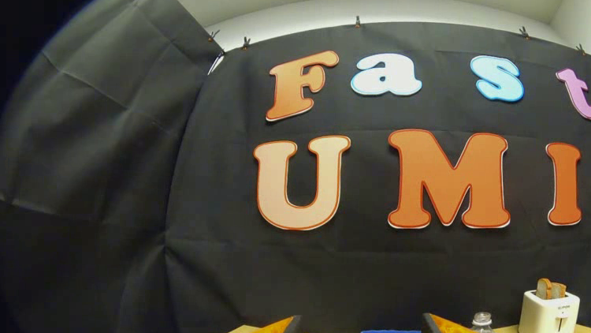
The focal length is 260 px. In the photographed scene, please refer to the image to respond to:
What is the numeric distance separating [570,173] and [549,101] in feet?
0.989

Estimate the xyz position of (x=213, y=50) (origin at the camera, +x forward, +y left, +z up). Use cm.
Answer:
(112.1, 45.0, 68.1)

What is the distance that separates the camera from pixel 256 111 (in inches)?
34.77

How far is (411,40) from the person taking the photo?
2.525ft

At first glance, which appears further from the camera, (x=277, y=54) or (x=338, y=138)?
(x=277, y=54)

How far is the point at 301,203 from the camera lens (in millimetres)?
709

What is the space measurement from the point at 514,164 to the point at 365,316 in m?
0.655

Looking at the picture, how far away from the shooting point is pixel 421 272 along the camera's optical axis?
0.536 metres

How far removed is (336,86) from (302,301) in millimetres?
769

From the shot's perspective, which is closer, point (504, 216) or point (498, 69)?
point (504, 216)

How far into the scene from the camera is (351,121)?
0.738 meters

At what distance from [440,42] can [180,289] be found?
1.329 m

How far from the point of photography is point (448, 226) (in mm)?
539

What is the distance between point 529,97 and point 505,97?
3.70 inches

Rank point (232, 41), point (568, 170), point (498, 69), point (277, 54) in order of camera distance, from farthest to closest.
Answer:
point (232, 41) > point (277, 54) > point (498, 69) > point (568, 170)

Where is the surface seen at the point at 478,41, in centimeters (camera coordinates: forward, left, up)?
(68.8, -64.3, 61.8)

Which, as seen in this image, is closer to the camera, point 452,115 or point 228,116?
point 452,115

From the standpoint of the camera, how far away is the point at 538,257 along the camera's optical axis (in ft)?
1.264

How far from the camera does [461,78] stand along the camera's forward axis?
0.656 meters

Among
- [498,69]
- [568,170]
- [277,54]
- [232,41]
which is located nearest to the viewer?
[568,170]

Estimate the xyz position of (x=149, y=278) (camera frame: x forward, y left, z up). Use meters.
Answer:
(0.602, 0.471, -0.337)

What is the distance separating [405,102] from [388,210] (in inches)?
14.95

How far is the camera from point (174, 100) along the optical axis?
864 millimetres
